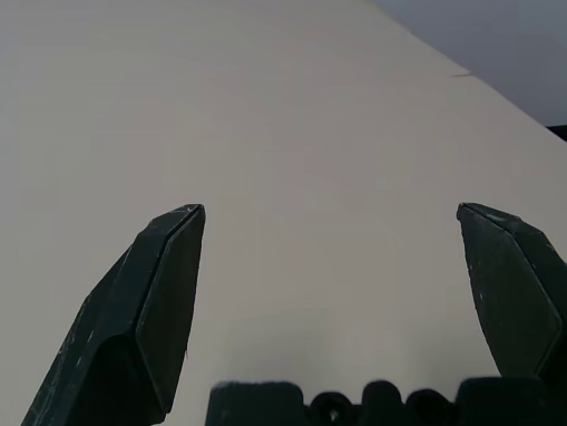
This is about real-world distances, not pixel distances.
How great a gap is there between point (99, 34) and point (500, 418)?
62.0 centimetres

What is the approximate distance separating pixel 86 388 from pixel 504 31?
123.3 centimetres

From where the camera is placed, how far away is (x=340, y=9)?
2.152ft

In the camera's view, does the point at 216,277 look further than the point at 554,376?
Yes

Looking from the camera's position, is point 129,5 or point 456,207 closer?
point 456,207

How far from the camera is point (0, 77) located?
443 mm

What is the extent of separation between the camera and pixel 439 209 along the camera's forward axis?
0.892 ft

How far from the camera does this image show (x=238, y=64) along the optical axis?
47.4 centimetres

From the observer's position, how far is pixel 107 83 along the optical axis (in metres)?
0.43

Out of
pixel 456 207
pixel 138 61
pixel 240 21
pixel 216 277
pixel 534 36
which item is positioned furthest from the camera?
pixel 534 36

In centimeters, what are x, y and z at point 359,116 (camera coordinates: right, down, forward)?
(6.5, -8.3, 37.4)

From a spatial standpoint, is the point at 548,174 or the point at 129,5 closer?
the point at 548,174

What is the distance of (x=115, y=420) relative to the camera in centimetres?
7.9

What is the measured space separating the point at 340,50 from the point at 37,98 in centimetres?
32.3

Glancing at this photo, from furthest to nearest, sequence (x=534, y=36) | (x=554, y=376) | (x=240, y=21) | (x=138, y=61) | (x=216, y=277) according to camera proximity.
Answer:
(x=534, y=36), (x=240, y=21), (x=138, y=61), (x=216, y=277), (x=554, y=376)

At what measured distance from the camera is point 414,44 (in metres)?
0.53

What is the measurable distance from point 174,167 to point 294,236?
11.0cm

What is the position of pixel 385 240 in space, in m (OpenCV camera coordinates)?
(0.058, 0.015, 0.250)

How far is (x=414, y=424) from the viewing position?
0.06 metres

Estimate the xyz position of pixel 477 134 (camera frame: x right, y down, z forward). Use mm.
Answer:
(157, -64, 349)

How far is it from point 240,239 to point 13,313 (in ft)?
0.38

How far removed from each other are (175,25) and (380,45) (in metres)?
0.28

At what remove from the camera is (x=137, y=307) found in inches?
3.20
